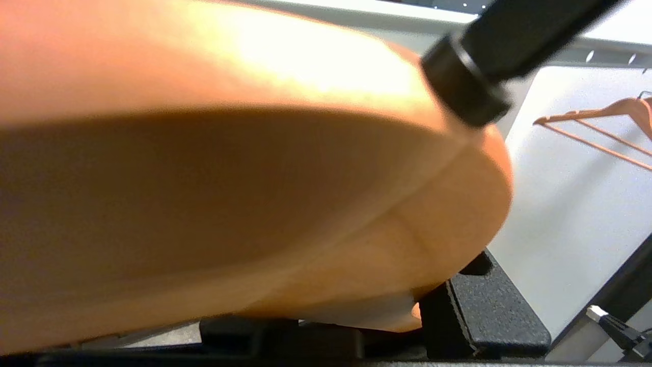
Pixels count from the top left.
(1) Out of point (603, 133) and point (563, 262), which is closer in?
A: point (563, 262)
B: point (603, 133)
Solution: B
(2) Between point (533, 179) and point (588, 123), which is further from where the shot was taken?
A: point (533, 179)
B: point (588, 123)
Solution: A
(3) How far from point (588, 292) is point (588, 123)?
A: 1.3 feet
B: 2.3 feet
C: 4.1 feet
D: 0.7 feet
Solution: B
